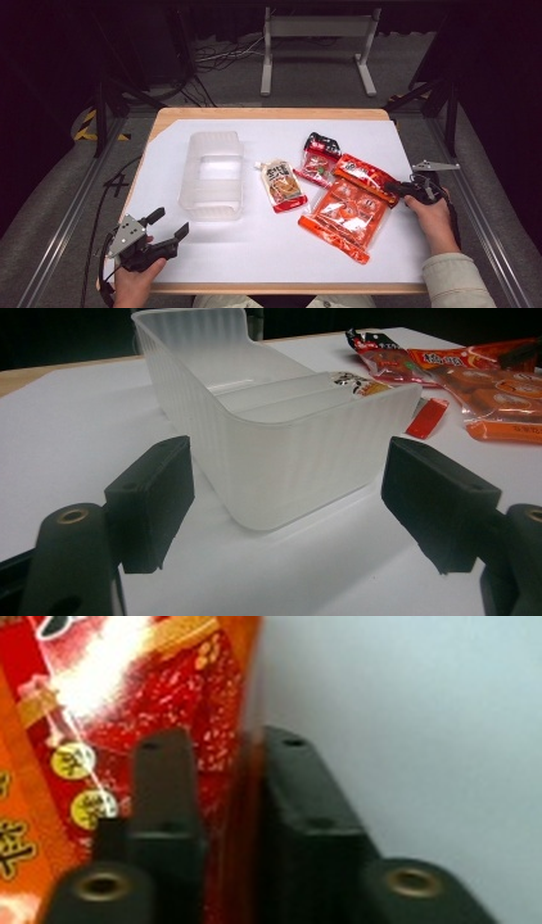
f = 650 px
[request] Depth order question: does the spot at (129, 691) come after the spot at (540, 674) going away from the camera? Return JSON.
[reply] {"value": false}
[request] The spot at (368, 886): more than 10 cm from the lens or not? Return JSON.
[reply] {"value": false}
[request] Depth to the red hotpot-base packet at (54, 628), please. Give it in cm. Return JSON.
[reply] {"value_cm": 12}
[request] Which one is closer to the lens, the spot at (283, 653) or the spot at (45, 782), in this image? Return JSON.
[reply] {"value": "spot at (45, 782)"}
